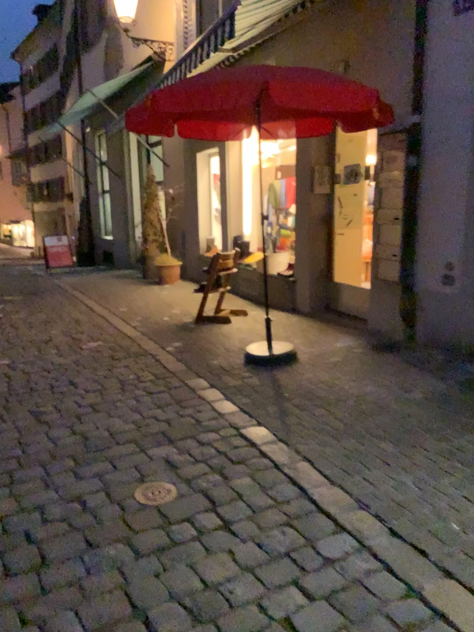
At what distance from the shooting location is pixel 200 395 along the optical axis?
3568 mm

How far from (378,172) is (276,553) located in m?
3.41

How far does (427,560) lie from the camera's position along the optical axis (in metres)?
1.89

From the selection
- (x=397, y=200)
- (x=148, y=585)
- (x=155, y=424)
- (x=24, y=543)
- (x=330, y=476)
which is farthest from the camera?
(x=397, y=200)

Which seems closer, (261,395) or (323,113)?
(323,113)

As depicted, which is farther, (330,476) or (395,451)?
(395,451)

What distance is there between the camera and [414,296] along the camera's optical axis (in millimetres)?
4332

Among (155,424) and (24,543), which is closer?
(24,543)

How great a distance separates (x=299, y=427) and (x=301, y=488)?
0.63 m

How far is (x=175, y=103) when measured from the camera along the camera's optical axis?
10.7ft

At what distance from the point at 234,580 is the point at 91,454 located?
1.20m

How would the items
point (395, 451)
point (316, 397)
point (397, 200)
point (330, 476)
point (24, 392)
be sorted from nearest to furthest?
point (330, 476), point (395, 451), point (316, 397), point (24, 392), point (397, 200)

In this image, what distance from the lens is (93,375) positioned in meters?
4.03

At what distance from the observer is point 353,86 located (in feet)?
10.7

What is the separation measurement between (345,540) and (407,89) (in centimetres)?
350

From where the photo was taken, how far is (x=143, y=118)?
3662mm

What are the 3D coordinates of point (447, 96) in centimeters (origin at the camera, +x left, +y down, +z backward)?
(-155, -156, -385)

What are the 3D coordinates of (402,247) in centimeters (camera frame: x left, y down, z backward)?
(-139, -52, -438)

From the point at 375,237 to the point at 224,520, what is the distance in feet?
10.2

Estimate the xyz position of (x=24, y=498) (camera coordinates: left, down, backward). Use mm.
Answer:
(929, 834, -2309)

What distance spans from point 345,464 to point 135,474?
1019 mm

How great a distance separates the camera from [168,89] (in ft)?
10.9

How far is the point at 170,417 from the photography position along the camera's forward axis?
3.22m
